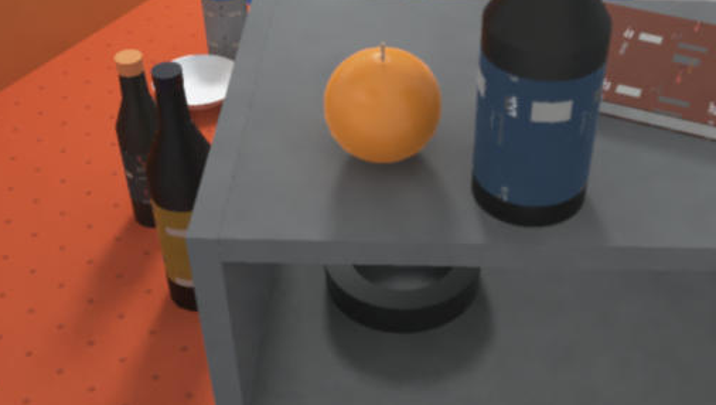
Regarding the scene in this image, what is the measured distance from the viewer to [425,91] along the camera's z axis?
21.31 inches

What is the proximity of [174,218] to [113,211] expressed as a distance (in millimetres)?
253

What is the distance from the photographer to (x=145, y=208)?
124.6 centimetres

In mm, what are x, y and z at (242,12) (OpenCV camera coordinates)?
(-169, -280, 1485)

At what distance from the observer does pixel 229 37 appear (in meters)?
1.50

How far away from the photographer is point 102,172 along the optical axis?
53.22 inches

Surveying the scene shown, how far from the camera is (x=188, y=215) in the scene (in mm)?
1063

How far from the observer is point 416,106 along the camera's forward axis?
1.763 ft

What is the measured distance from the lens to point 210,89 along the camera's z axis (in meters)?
1.49

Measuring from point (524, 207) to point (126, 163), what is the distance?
30.55 inches

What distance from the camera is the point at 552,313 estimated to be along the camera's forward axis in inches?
27.36

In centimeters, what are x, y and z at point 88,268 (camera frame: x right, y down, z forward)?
(-31.8, 7.7, 121.5)

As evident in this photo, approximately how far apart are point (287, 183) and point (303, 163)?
0.75 inches

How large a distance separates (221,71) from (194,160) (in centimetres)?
49.3
